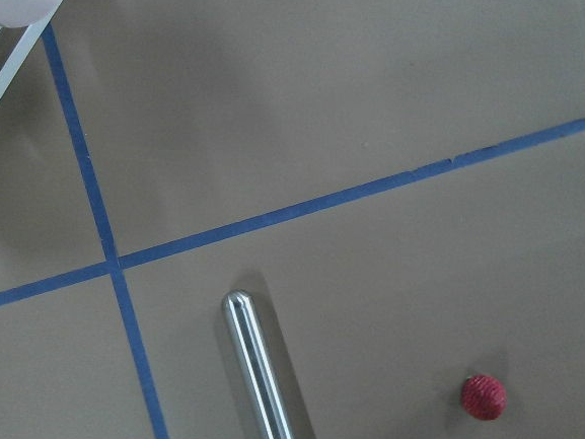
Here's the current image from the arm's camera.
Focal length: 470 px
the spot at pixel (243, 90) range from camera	14.1 in
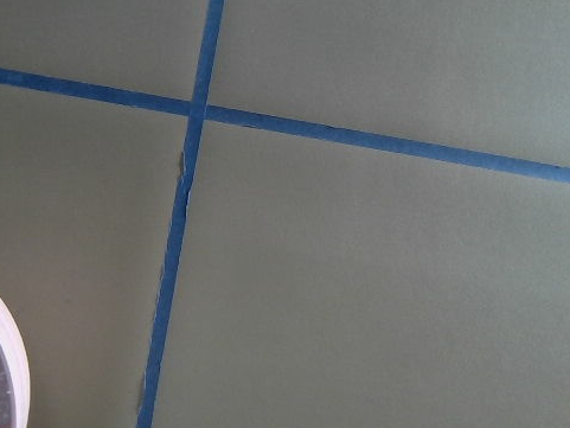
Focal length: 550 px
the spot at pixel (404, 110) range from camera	14.8 in
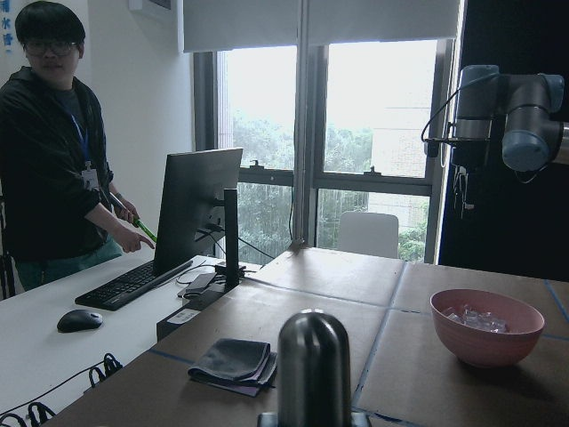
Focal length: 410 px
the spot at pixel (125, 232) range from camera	57.7 in
